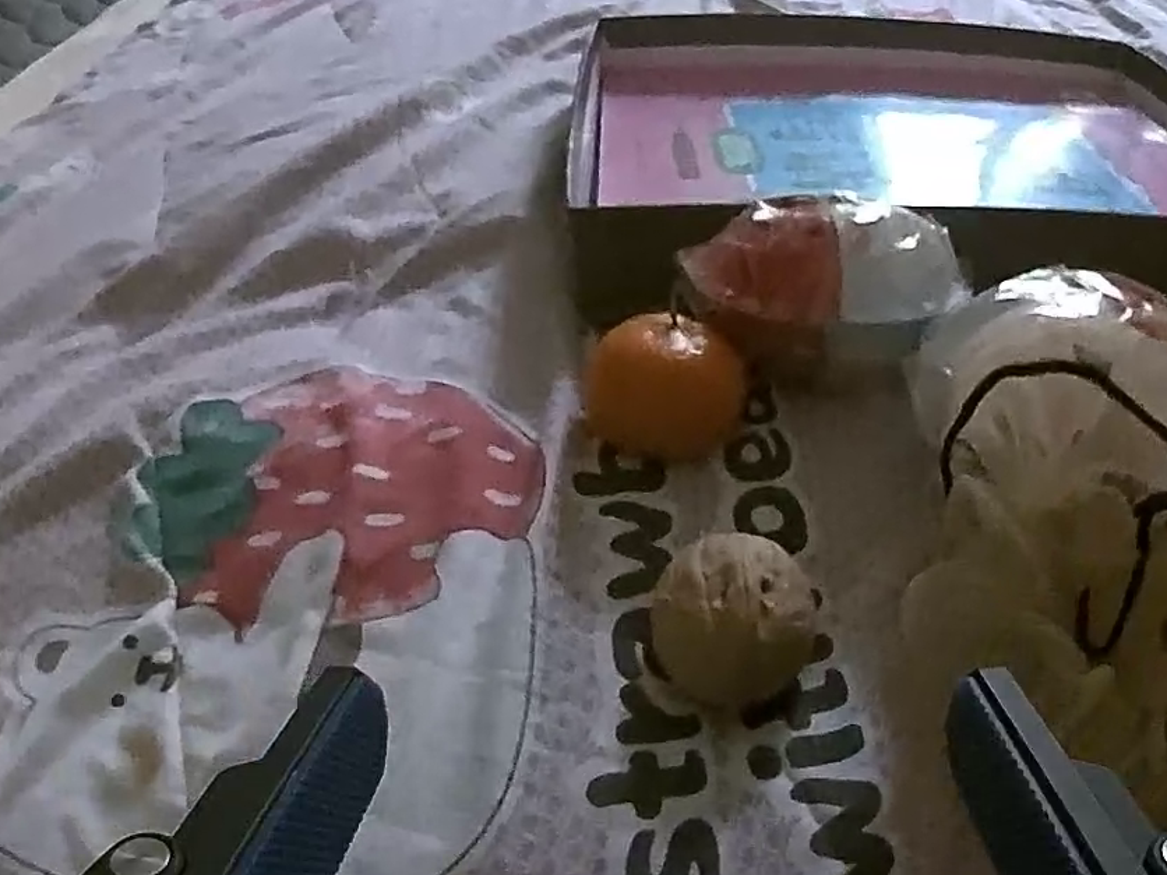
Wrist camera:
Operator: If you faced the camera, which of your ears, right or left, would be farther from the cream drawstring bag at (1123, 554)?
Robot: right
Operator: Assuming grippers parked at each side edge of the image and the closer one picks things up, will the left gripper pick up the cream drawstring bag at (1123, 554)?
Robot: no
